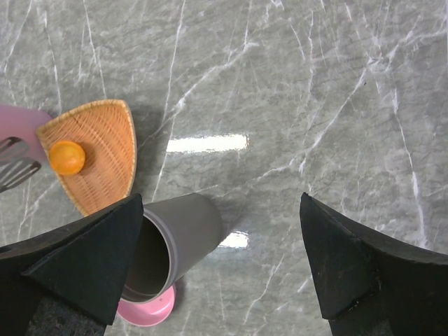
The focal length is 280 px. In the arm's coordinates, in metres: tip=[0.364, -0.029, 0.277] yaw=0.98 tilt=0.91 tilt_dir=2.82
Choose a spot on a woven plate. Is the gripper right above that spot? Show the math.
Woven plate: pixel (100, 125)
Where the gripper would land: (286, 176)
Error right in the picture: about -0.320 m
Error up in the picture: about 0.086 m
Picture right, in the arm's axes = (cos(yaw), sin(yaw)) = (cos(0.98), sin(0.98)) = (0.557, 0.830)
Picture up, in the arm's axes = (-sin(yaw), cos(yaw)) = (-0.830, 0.557)
Move = error right * picture right + error up * picture up = -0.320 * (0.557, 0.830) + 0.086 * (-0.830, 0.557) = (-0.250, -0.218) m
New position = tip + move = (0.364, -0.029) + (-0.250, -0.218) = (0.114, -0.247) m
Distance to move = sqrt((-0.250)^2 + (-0.218)^2) = 0.332 m
Lined up (within 0.02 m)? 0.332 >= 0.02, so no
